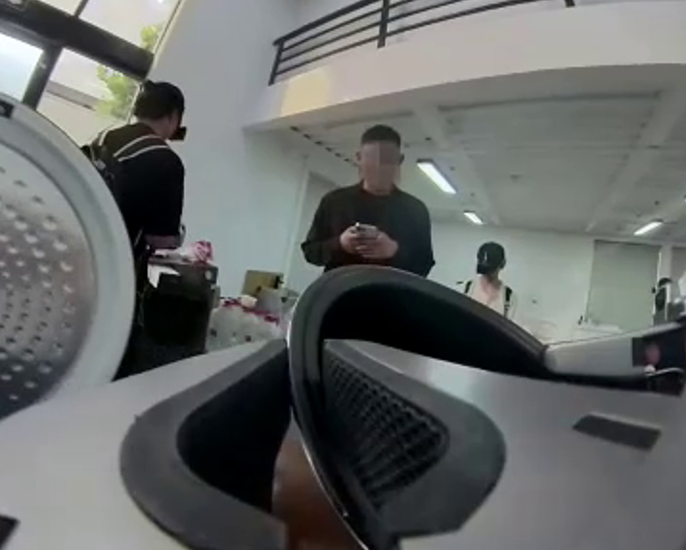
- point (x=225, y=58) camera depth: 244 cm
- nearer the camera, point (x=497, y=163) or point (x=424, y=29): point (x=424, y=29)
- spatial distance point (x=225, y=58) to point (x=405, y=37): 200 cm
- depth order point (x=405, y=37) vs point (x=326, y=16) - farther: point (x=326, y=16)
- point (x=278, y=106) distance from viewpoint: 250 cm
